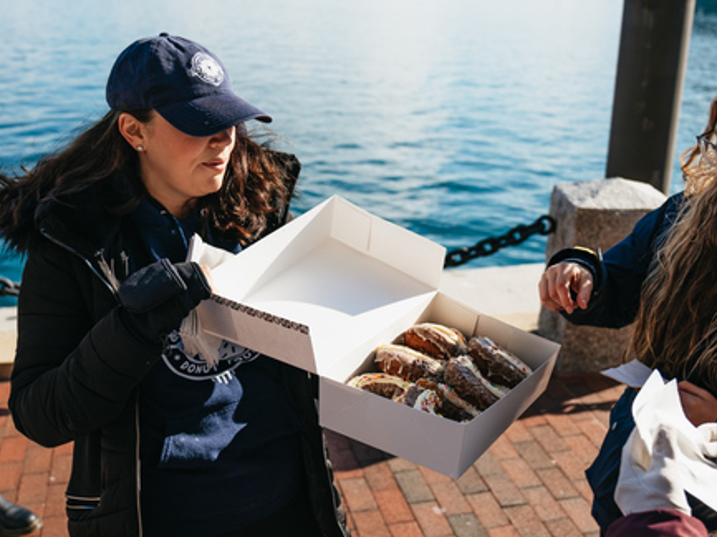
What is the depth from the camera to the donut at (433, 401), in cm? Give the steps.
Opposite edges: (405, 389), (481, 411)
Actual span parallel to the image plane ≈ 22.6 cm
Span in the image = √((481 - 405)² + (411 - 389)²) = 79 px
Focal length ≈ 770 px
Distance from the camera = focal length · actual span / span in the image = 770 · 22.6 / 79 = 220.3 cm
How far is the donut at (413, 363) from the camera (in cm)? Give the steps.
Opposite edges: (375, 352), (442, 378)
Actual span parallel to the image plane ≈ 22.0 cm
Span in the image = √((442 - 375)² + (378 - 352)²) = 72 px
Distance from the camera = focal length · actual span / span in the image = 770 · 22.0 / 72 = 235.3 cm
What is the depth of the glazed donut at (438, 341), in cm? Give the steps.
Opposite edges: (406, 330), (466, 352)
Actual span parallel to the image plane ≈ 20.8 cm
Span in the image = √((466 - 406)² + (352 - 330)²) = 64 px
Distance from the camera = focal length · actual span / span in the image = 770 · 20.8 / 64 = 250.2 cm
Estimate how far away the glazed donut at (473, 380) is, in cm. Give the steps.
Opposite edges: (447, 361), (492, 405)
Actual span parallel to the image plane ≈ 18.4 cm
Span in the image = √((492 - 447)² + (405 - 361)²) = 63 px
Distance from the camera = focal length · actual span / span in the image = 770 · 18.4 / 63 = 224.9 cm
